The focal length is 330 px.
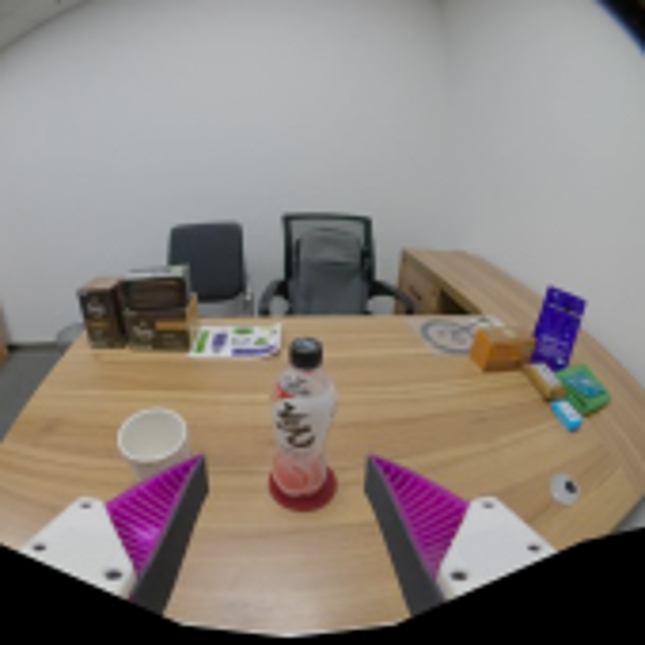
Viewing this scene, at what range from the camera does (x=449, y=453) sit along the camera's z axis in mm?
456

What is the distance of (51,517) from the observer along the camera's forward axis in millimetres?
259

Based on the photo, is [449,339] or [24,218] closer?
[449,339]

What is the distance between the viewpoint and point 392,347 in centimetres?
73.9

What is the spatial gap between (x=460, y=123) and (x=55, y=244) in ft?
8.560

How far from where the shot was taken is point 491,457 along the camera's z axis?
0.445m

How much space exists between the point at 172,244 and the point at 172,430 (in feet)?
4.354

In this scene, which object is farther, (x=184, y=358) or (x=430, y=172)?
(x=430, y=172)

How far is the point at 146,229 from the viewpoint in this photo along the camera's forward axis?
5.440 ft

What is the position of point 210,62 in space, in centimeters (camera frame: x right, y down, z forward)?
(-55.6, -143.7, 130.3)

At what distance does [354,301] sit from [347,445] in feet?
3.277

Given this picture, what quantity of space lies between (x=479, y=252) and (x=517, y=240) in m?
0.329

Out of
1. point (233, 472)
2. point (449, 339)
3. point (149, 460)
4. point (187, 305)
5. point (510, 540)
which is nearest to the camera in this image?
point (510, 540)

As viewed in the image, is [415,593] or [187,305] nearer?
[415,593]

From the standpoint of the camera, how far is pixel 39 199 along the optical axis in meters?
1.378

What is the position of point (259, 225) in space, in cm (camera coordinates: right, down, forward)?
(-34.2, -54.7, 178.8)

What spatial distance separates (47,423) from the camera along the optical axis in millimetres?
411

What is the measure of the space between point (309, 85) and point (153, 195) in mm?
1064

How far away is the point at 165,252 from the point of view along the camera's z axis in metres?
1.740

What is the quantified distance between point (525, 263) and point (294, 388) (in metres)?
1.435

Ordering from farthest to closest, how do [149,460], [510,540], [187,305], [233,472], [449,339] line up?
[449,339] > [187,305] > [233,472] > [149,460] > [510,540]

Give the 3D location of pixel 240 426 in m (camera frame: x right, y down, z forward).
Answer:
(-0.124, 0.161, 0.486)

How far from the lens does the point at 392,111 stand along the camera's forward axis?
1606 mm
